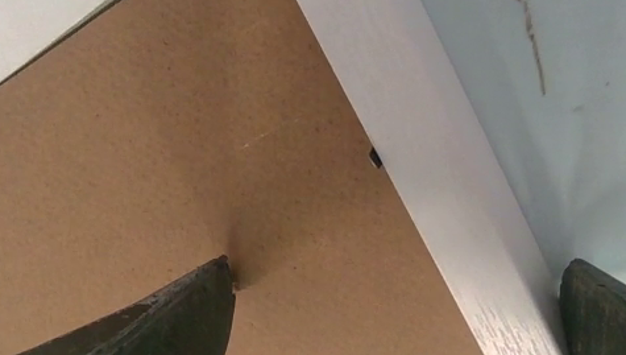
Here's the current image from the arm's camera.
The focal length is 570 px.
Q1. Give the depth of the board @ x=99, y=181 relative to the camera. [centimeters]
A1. approx. 16.8 centimeters

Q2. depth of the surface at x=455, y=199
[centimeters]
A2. approx. 12.4 centimeters

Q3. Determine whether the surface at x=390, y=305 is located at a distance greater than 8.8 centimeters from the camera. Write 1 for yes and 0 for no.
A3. 1

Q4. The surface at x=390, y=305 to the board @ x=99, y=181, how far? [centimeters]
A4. approx. 8.8 centimeters

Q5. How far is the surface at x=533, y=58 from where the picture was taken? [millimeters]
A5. approx. 132 millimeters

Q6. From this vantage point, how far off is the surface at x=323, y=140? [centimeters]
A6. approx. 14.1 centimeters

